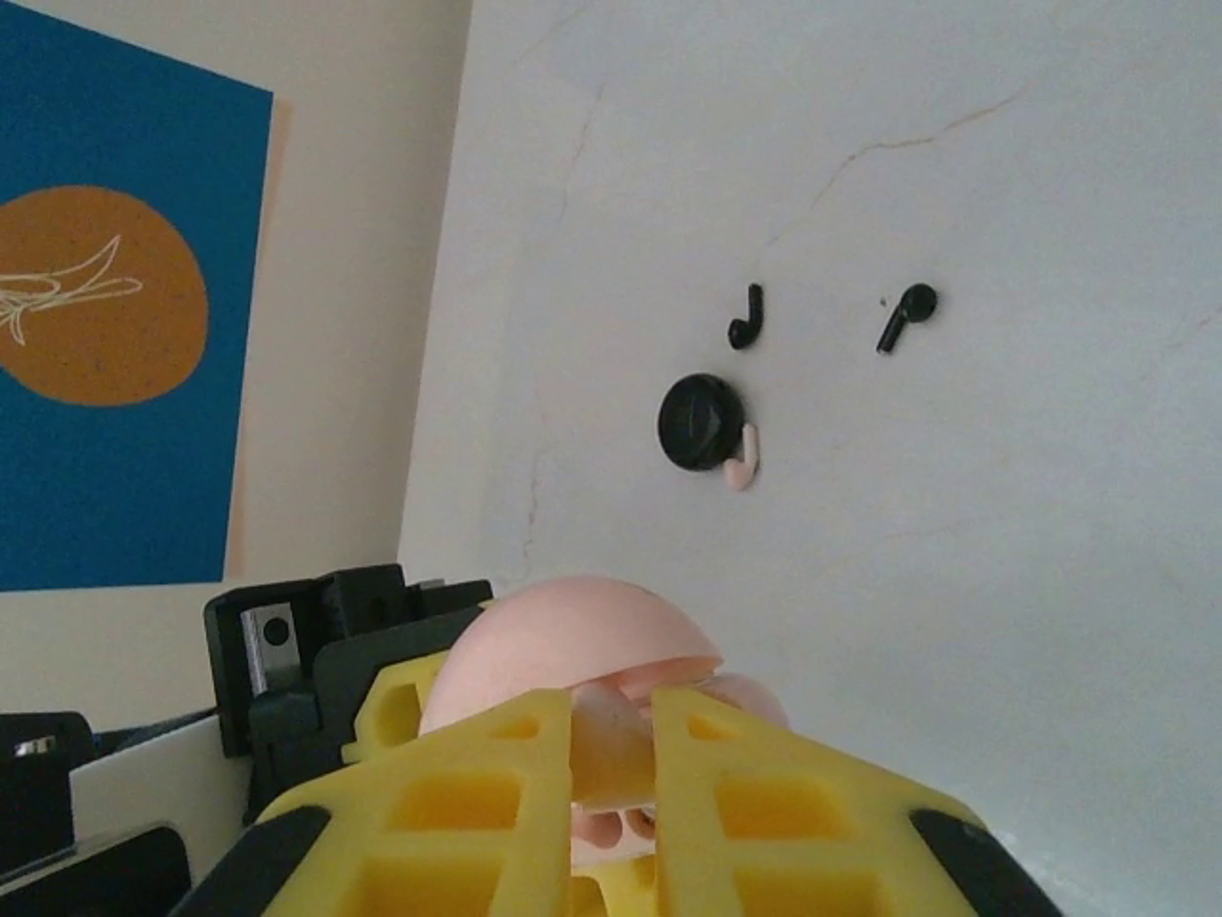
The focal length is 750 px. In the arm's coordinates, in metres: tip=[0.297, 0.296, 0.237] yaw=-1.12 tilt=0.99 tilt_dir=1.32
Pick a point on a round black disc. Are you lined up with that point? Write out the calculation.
Round black disc: at (699, 423)
Going straight down, the gripper lands at: (617, 727)
Offset right in the image: about -0.177 m, after correcting for the viewing angle (in raw pixels, the point is right of the landing spot)
Offset up in the image: about 0.080 m
Image right, in the arm's axes = (cos(yaw), sin(yaw)) = (cos(-1.12), sin(-1.12)) = (0.436, -0.900)
Image up, in the arm's axes = (-sin(yaw), cos(yaw)) = (0.900, 0.436)
Move = offset right * image right + offset up * image up = -0.177 * (0.436, -0.900) + 0.080 * (0.900, 0.436) = (-0.005, 0.194) m
New position = tip + move = (0.297, 0.296) + (-0.005, 0.194) = (0.292, 0.490) m
Distance to move = sqrt((-0.005)^2 + 0.194^2) = 0.194 m
Lined up (within 0.02 m)? 0.194 >= 0.02, so no
